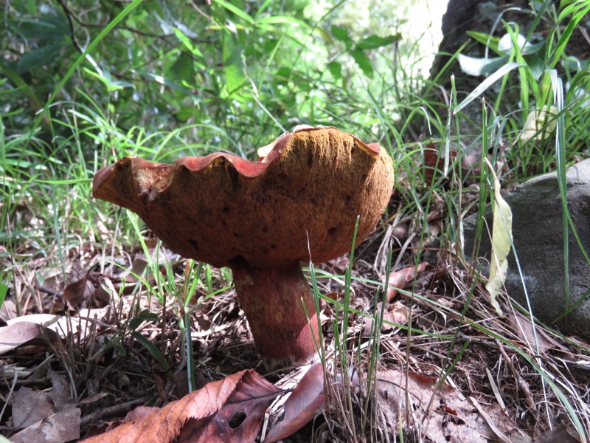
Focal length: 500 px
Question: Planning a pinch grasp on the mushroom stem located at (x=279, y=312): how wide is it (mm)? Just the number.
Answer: 30

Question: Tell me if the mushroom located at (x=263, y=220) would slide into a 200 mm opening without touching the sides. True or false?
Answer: true

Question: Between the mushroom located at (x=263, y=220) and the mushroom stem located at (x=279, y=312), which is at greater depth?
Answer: mushroom stem

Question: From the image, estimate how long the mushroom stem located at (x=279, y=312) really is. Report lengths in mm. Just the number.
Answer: 47

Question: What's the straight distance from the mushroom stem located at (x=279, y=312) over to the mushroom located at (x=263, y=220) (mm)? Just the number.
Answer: 51

